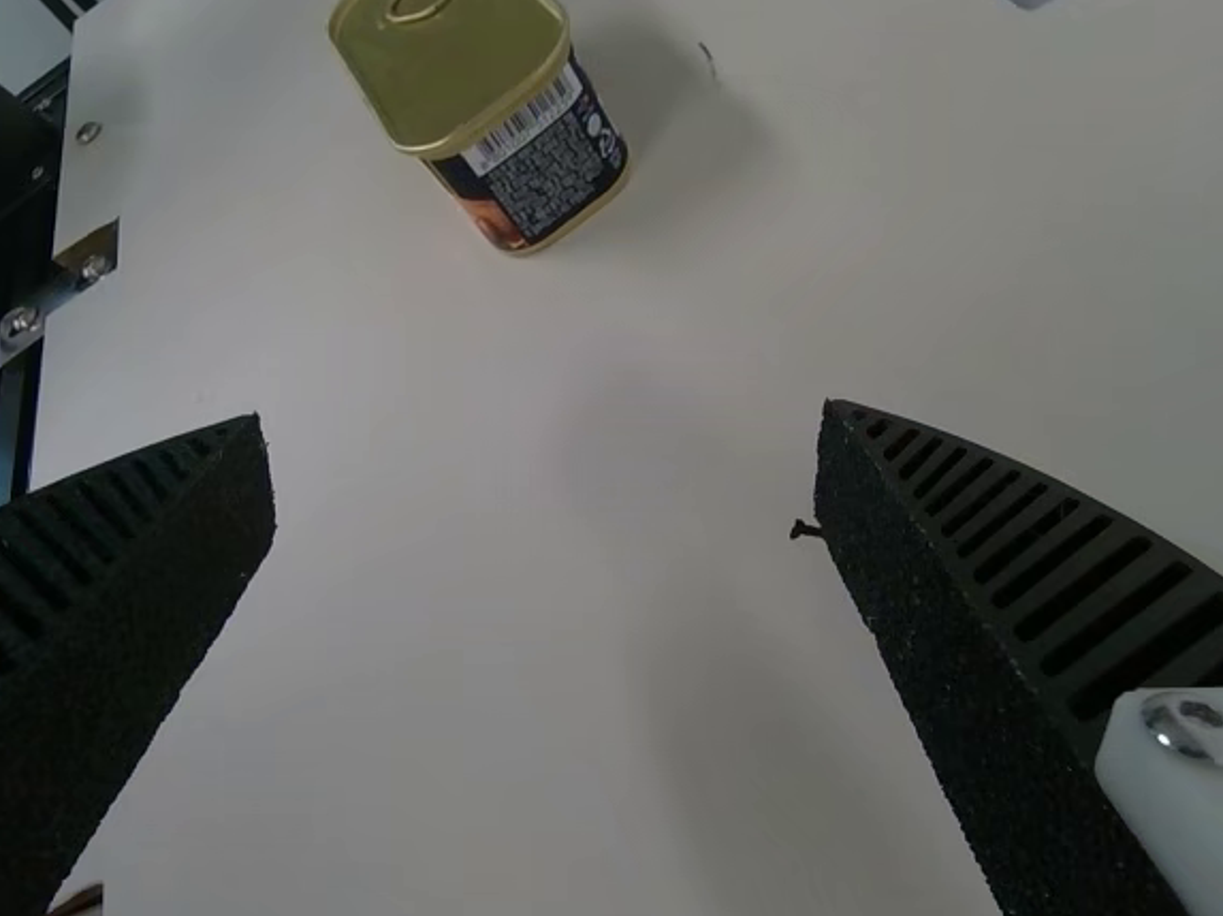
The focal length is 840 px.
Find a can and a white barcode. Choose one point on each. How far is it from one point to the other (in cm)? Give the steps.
Can: at (451, 39), depth ≈ 23.6 cm
White barcode: at (560, 95), depth ≈ 21.8 cm
Difference in the image plane ≈ 3.9 cm
Depth difference = 23.6 − 21.8 = 1.8 cm
Straight-line distance = √(difference in the image plane² + depth difference²) = √(3.9² + 1.8²) = 4.3 cm
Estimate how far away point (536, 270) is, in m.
0.247
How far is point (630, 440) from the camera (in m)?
0.206
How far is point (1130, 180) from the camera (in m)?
0.179
